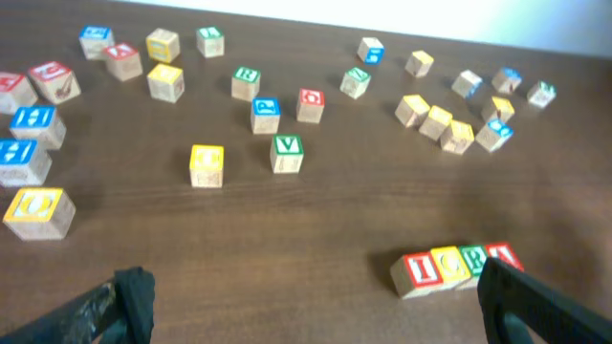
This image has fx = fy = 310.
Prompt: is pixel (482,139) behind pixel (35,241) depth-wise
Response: yes

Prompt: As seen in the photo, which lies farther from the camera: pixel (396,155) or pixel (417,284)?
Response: Probably pixel (396,155).

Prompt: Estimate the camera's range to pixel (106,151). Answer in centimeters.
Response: About 32.3 cm from the camera.

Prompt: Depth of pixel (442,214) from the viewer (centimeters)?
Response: About 36.3 cm from the camera.

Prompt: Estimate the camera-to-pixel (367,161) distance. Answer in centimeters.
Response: 39.3 cm, roughly.

